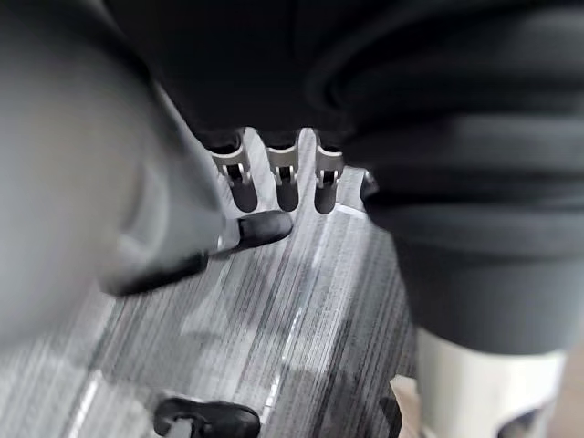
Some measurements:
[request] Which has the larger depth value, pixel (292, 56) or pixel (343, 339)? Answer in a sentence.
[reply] Pixel (343, 339), it's more distant.
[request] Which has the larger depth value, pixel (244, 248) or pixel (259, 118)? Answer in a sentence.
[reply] Pixel (244, 248), it's more distant.
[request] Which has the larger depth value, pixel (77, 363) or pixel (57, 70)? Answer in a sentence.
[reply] Pixel (77, 363), it's more distant.
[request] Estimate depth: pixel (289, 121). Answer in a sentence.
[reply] Pixel (289, 121) sits about 8.2 cm away.
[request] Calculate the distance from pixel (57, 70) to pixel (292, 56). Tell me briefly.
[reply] ~9.7 cm
